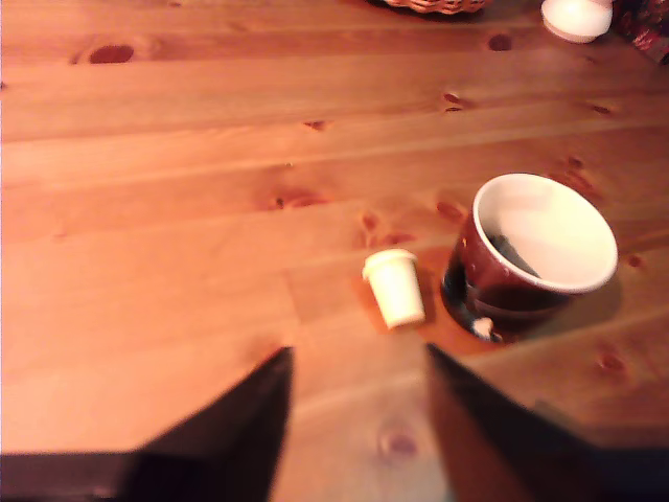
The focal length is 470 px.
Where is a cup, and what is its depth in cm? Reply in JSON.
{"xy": [535, 248], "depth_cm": 31.5}
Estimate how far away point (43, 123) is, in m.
0.36
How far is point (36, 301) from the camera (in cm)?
27.8
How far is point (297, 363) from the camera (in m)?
0.28
